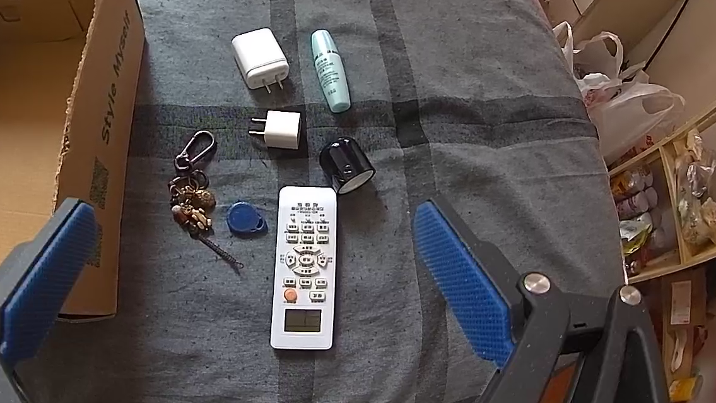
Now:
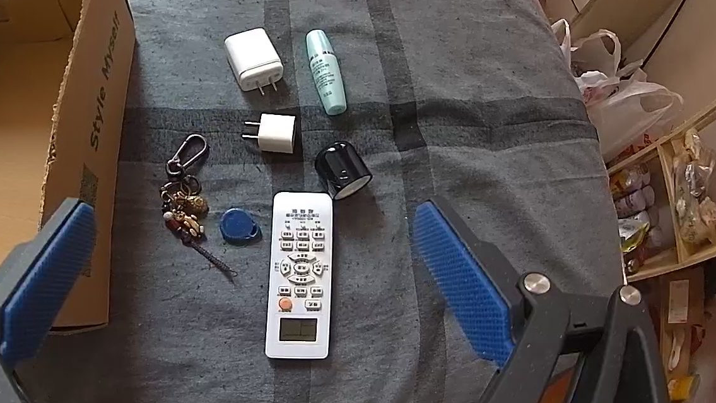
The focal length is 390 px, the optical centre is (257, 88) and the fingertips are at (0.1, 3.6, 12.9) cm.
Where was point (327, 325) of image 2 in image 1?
[331, 316]
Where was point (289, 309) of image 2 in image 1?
[294, 300]
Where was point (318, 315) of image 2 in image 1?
[322, 306]
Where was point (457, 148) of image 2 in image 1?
[458, 145]
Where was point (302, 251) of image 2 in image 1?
[306, 244]
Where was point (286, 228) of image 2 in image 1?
[292, 221]
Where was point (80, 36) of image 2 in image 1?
[93, 33]
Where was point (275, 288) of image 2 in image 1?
[281, 280]
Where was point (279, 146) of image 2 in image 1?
[285, 142]
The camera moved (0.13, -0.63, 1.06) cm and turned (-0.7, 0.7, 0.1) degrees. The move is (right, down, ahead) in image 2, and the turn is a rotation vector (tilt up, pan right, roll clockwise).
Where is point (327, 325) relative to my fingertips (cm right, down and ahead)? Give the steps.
Same point in image 1: (331, 316)
Lens distortion: too large to triangulate
Depth by eye ≈ 24.9 cm
Right of the camera ≈ 5.2 cm
Down from the camera ≈ 17.7 cm
Offset = (right, down, depth) − fingertips = (5.2, 17.7, 24.9) − (0.1, 3.6, 12.9) = (5.1, 14.1, 12.0) cm
If I closed now, would that point be between the fingertips? no
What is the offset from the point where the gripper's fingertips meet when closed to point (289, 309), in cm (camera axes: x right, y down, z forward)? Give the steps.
Same point in image 1: (294, 300)
Lens distortion: too large to triangulate
Depth by eye ≈ 25.6 cm
Right of the camera ≈ 2.4 cm
Down from the camera ≈ 16.4 cm
Offset = (right, down, depth) − fingertips = (2.4, 16.4, 25.6) − (0.1, 3.6, 12.9) = (2.3, 12.8, 12.7) cm
If I closed now, would that point be between the fingertips? no
